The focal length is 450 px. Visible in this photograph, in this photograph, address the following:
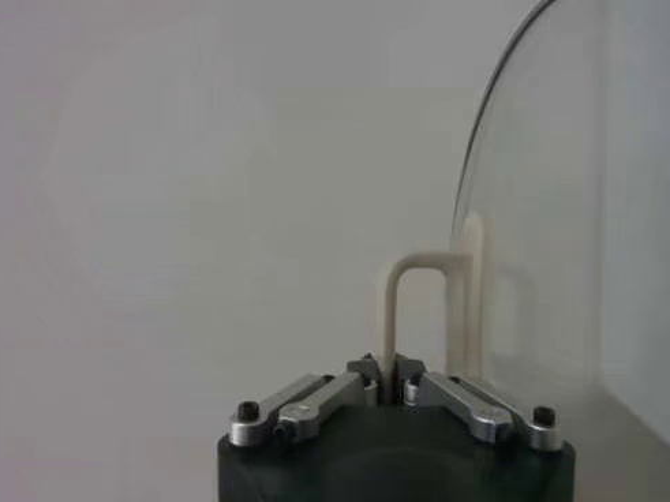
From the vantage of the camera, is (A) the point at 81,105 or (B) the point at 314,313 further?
(A) the point at 81,105

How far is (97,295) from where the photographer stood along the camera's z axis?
0.543 metres

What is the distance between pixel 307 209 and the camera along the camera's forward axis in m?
0.506

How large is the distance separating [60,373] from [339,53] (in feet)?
1.618

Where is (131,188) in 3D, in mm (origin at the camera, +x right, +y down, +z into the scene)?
(-237, -73, 542)

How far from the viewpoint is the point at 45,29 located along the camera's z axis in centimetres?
54.7

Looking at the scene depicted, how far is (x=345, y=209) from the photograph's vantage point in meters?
0.498

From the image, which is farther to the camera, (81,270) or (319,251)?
(81,270)

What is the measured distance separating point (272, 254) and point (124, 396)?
24.6cm

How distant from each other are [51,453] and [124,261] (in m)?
0.253

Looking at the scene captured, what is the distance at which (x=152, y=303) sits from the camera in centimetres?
53.6

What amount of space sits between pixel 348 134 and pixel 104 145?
0.291 metres

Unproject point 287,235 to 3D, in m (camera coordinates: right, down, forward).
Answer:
(-0.053, -0.017, 0.510)

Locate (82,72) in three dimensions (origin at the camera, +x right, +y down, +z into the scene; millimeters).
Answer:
(-296, -209, 547)

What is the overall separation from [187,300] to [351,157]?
0.249 meters

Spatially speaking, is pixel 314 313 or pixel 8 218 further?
pixel 8 218

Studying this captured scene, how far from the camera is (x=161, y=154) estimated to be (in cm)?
53.6

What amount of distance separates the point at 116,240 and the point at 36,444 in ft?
0.877

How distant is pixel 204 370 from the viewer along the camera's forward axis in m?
0.529

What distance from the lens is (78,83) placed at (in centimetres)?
54.8

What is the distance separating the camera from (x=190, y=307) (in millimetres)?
529
